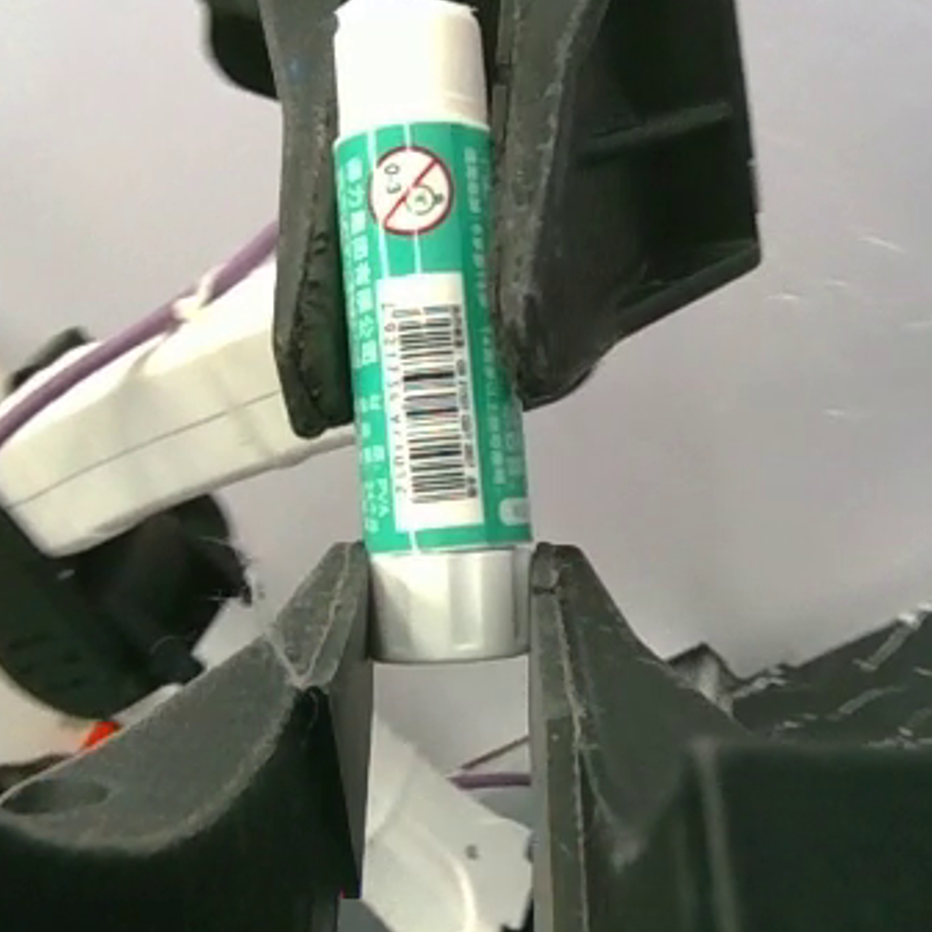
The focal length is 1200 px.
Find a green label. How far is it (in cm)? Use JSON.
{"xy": [441, 438], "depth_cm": 13.2}
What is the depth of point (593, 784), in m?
0.075
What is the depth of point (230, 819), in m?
0.070
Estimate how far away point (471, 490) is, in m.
0.133
